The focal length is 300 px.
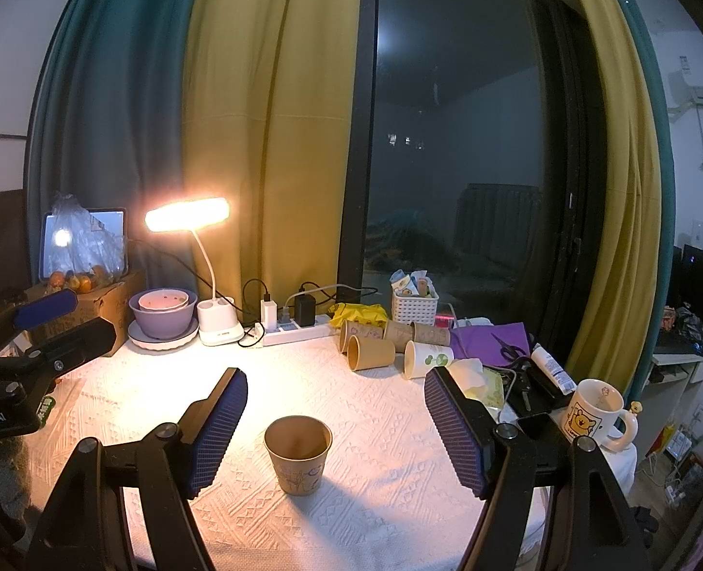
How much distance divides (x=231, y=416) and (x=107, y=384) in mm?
508

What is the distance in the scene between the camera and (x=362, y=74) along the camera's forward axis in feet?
2.011

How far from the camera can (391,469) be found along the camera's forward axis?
0.332 m

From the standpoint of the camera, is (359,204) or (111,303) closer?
(111,303)

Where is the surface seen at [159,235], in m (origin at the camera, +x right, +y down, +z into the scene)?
(-0.455, -0.123, 0.596)

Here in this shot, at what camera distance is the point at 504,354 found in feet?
1.852

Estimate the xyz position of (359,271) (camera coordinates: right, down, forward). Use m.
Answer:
(0.020, -0.036, 0.764)

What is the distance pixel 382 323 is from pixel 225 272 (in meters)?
0.376

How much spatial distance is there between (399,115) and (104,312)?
83.2 cm

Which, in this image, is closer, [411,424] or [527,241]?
[411,424]

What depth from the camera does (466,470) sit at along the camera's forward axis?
2.77 inches

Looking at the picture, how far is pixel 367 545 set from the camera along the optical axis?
22.1cm

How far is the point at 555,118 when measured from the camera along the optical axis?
0.831 meters

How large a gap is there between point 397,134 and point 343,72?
0.243m

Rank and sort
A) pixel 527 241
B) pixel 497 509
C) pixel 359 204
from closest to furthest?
pixel 497 509
pixel 359 204
pixel 527 241

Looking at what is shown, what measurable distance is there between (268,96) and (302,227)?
30.9cm

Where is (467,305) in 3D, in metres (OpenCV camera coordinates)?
(0.400, 0.068, 0.970)

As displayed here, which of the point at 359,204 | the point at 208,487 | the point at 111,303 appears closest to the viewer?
the point at 208,487

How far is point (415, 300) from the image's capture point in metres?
0.648

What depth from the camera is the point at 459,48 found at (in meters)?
0.689

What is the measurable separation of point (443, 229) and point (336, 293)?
0.369 meters

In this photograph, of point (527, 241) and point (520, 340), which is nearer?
point (520, 340)

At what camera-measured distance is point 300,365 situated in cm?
56.4
